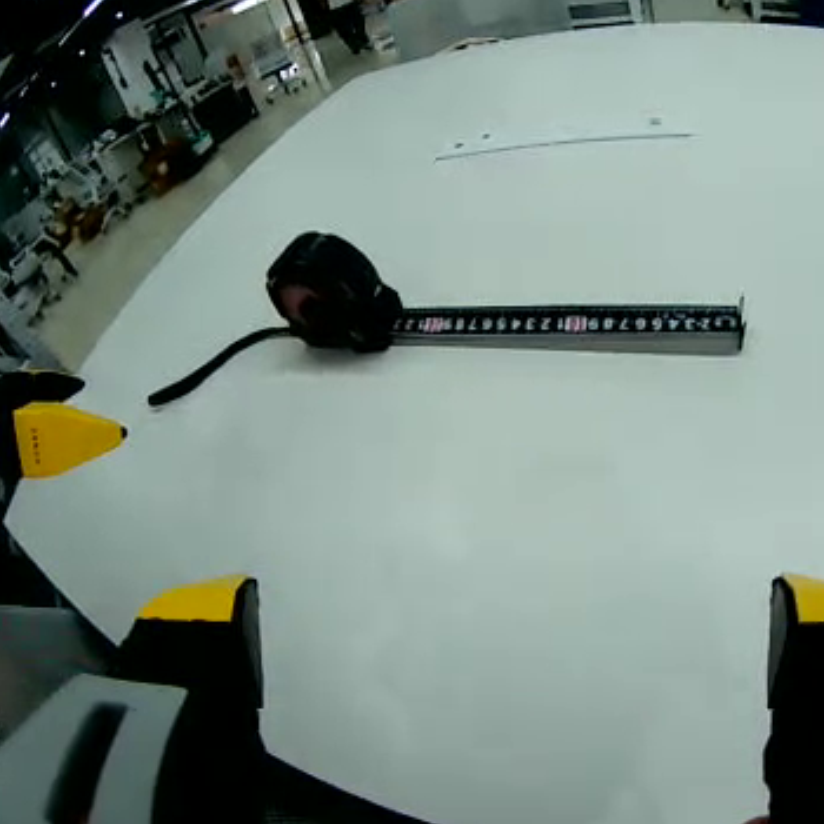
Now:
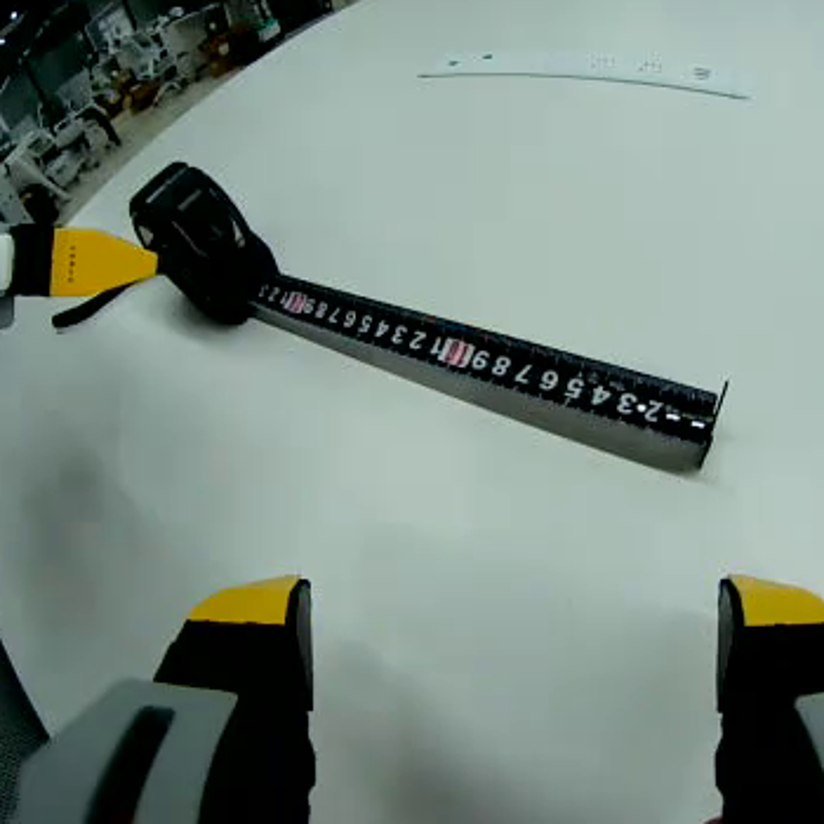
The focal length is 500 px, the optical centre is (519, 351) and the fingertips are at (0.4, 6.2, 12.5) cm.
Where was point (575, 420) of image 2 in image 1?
[656, 344]
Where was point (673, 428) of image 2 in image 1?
[719, 328]
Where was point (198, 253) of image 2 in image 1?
[351, 298]
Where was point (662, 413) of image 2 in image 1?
[711, 323]
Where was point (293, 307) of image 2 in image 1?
[431, 328]
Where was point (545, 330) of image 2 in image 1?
[627, 298]
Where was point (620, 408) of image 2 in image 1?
[686, 327]
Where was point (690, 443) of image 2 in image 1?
[732, 333]
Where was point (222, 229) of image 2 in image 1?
[359, 282]
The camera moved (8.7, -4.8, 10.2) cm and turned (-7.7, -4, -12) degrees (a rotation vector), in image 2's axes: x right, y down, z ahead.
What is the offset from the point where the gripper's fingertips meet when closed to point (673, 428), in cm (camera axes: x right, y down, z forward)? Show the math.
Same point in image 1: (719, 328)
Lens distortion: small
With the camera's turn undone = (719, 328) rotated by (7.7, 4, 12) degrees = (770, 306)
Parallax in y = 306 − 428 = -122 px
Pixels from centre = 306 − 351 = -45 px
Depth = (focal length × move down − pixels from centre × move ahead) ÷ parallax = (500 × (-4.8) − (-45) × 10.2) ÷ (-122) = (-2400 − (-459)) ÷ (-122) = -1941 ÷ (-122) = 15.9 cm
Right of the camera ≈ 5.1 cm
Down from the camera ≈ 2.5 cm
Offset = (right, down, depth) − fingertips = (5.1, 2.5, 15.9) − (0.4, 6.2, 12.5) = (4.7, -3.7, 3.4) cm
Between the fingers? no
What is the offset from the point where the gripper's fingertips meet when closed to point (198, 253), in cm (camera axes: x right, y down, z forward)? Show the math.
Same point in image 1: (351, 298)
Lens distortion: too large to triangulate
Depth by eye ≈ 21.2 cm
Right of the camera ≈ -16.3 cm
Down from the camera ≈ -5.0 cm
Offset = (right, down, depth) − fingertips = (-16.3, -5.0, 21.2) − (0.4, 6.2, 12.5) = (-16.7, -11.2, 8.7) cm
Between the fingers? no
